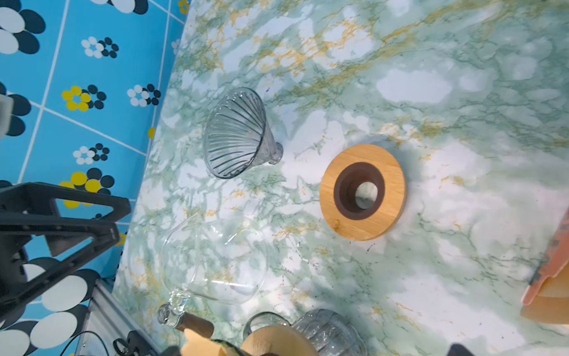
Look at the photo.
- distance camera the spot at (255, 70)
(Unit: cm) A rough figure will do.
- The spot at (255, 70) sits about 50 cm away.
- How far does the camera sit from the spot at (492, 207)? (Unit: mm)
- Roughly 238 mm.
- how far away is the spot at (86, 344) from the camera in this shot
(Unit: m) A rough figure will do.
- Close to 0.68 m.
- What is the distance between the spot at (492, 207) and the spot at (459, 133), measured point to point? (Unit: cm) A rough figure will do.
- About 8 cm, straight-line.
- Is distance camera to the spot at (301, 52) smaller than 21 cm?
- No.
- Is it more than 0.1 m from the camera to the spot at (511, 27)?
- Yes.
